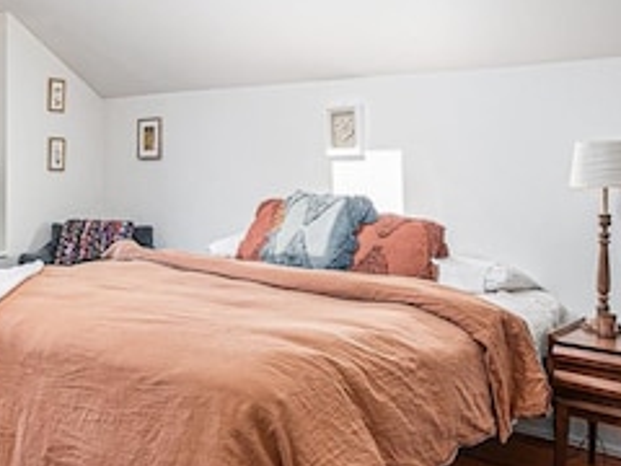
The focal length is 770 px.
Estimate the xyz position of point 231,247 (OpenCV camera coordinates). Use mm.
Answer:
(-453, 69, 4235)

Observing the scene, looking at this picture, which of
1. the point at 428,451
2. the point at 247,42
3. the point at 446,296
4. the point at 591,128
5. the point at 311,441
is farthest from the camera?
the point at 247,42

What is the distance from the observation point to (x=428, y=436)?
2.34m

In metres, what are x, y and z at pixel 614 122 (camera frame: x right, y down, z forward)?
(1.25, -0.48, 3.39)

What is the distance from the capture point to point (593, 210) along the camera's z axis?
3.44 meters

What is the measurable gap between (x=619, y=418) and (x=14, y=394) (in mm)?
2068

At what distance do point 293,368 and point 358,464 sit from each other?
27 cm

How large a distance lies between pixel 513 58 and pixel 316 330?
6.10ft

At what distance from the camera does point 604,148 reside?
9.91ft

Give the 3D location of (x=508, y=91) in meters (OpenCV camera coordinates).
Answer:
(0.90, -0.67, 3.66)

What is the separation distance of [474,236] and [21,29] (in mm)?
3263

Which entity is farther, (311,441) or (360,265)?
(360,265)

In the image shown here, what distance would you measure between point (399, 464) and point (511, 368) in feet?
2.59

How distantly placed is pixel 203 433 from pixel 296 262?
1788mm

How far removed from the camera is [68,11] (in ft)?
15.0

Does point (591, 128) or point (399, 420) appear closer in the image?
point (399, 420)

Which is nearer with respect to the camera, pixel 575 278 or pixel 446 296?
pixel 446 296

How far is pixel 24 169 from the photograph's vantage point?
16.5 ft

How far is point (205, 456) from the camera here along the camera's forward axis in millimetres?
1908

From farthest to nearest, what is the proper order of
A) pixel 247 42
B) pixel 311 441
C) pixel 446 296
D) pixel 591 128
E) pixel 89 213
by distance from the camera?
pixel 89 213
pixel 247 42
pixel 591 128
pixel 446 296
pixel 311 441

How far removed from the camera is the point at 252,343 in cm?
218

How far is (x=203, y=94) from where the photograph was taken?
491 cm

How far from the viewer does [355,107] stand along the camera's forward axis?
4.16m
